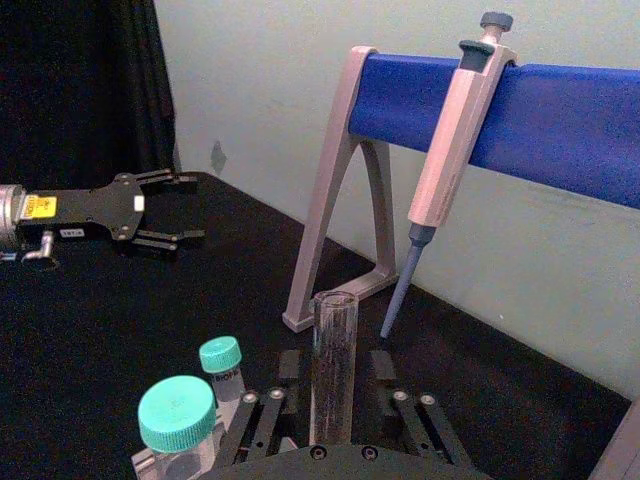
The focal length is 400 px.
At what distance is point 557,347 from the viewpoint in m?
0.388

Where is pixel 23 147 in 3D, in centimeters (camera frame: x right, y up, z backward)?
(-60.0, 19.0, -79.5)

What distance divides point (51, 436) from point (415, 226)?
31.6cm

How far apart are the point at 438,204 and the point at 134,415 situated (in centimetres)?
28.9

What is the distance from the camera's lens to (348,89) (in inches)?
13.43

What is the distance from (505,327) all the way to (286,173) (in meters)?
0.399

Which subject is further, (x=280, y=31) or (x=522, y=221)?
(x=280, y=31)

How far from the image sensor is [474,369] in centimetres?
37.3

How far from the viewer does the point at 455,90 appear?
9.51 inches

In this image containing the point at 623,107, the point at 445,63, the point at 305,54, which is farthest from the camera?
the point at 305,54

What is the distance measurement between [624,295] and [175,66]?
0.862 meters

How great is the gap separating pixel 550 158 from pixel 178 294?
40.1cm

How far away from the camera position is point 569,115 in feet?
0.739

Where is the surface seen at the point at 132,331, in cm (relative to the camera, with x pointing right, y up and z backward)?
(-19.2, -9.5, -40.6)

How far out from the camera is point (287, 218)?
666mm

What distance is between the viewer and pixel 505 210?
0.389 meters

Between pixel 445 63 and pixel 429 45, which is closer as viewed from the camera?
pixel 445 63

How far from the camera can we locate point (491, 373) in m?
0.369

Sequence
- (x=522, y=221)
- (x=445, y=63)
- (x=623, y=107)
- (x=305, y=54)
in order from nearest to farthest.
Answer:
1. (x=623, y=107)
2. (x=445, y=63)
3. (x=522, y=221)
4. (x=305, y=54)

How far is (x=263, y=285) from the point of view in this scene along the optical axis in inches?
19.34

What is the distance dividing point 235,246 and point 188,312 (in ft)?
0.516

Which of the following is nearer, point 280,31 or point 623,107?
point 623,107

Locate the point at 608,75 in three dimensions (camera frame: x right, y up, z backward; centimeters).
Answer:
(15.8, 9.0, -21.3)
